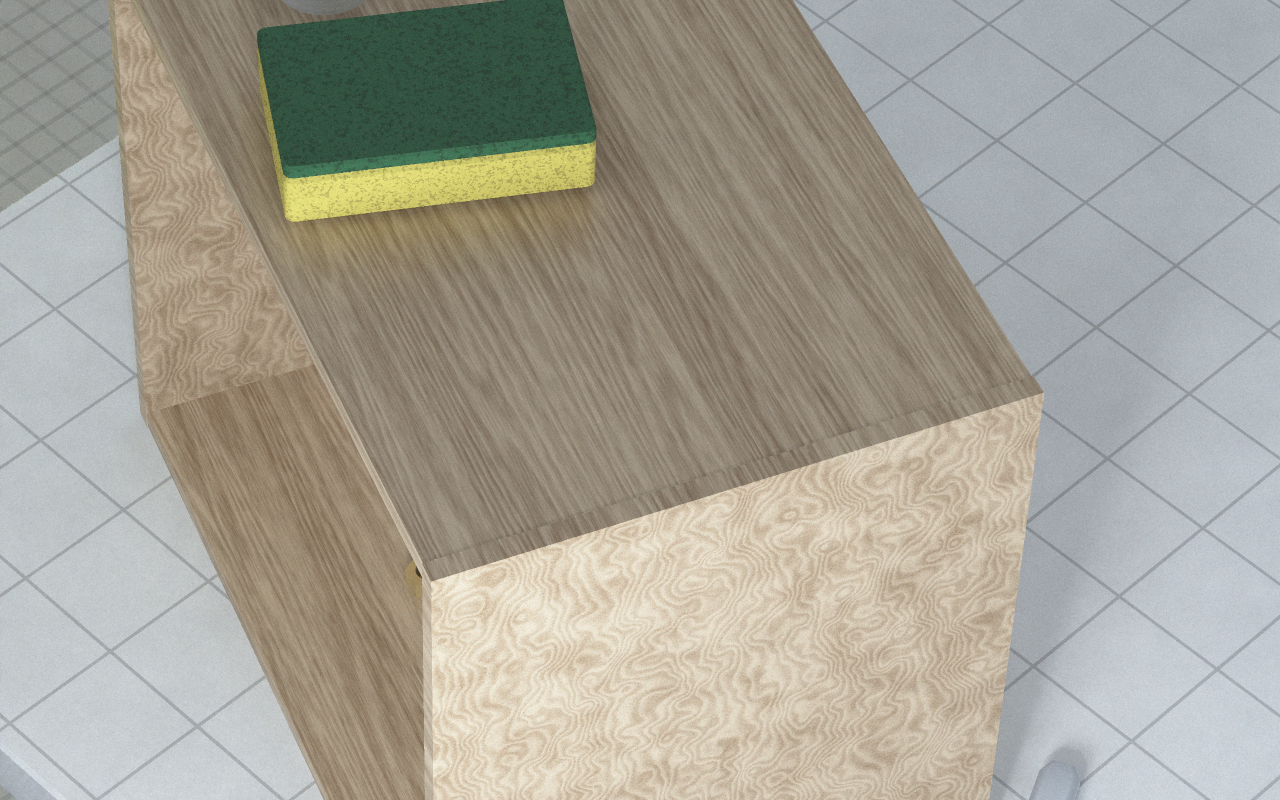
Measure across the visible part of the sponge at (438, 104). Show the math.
Physical size ~ 11.5 cm
Opposite edges: (267, 126), (585, 87)
Size in pixels = sqrt((585 - 267)**2 + (126 - 87)**2) = 320 px
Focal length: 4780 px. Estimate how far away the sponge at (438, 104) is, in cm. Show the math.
Distance = focal length * physical size / size in pixels = 4780 * 11.5 / 320 = 171.8 cm
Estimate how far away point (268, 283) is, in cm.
197.4
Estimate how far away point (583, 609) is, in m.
1.648
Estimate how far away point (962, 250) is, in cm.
208.8
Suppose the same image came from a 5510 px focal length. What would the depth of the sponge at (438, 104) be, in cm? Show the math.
Distance = focal length * physical size / size in pixels = 5510 * 11.5 / 320 = 198.0 cm
